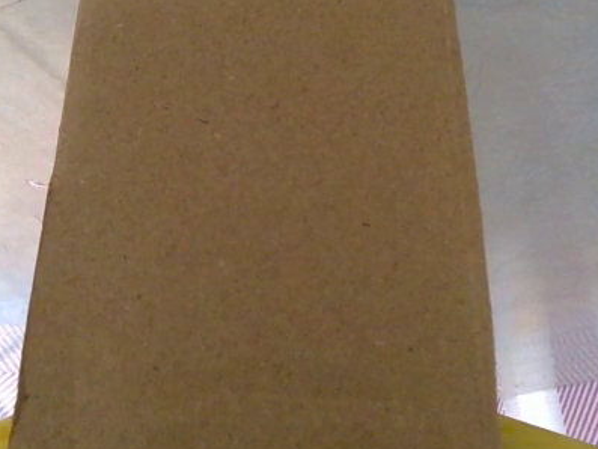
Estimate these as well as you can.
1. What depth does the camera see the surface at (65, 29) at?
13.7 cm.
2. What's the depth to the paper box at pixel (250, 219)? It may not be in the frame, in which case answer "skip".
6.9 cm.
